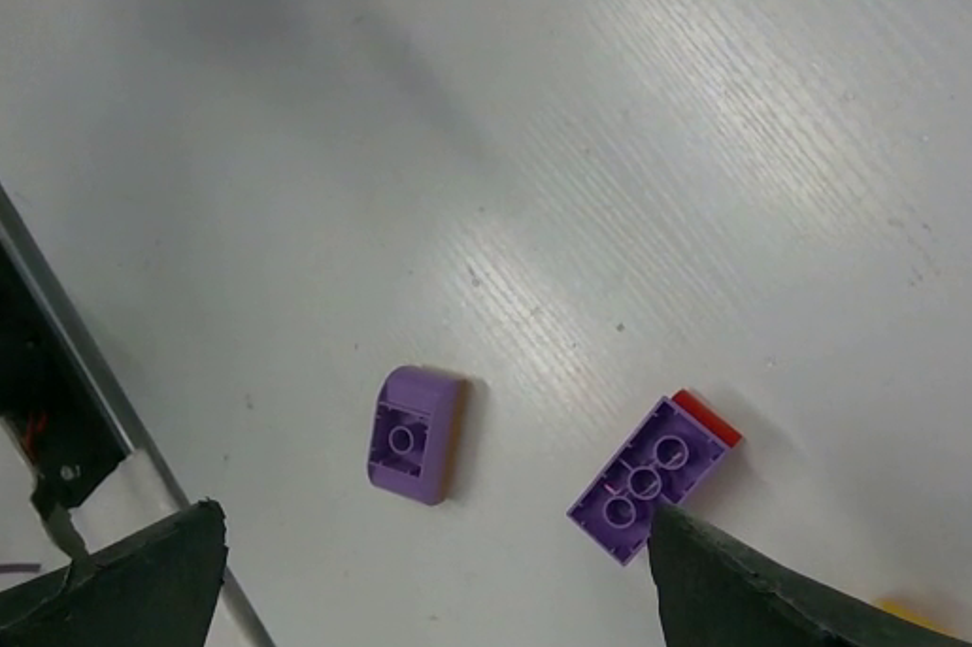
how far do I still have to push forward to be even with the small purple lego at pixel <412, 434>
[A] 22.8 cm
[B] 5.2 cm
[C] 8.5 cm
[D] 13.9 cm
D
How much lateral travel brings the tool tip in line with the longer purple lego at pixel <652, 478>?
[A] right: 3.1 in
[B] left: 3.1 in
A
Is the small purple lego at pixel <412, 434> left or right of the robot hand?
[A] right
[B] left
B
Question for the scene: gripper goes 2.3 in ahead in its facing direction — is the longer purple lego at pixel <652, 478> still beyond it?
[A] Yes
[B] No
A
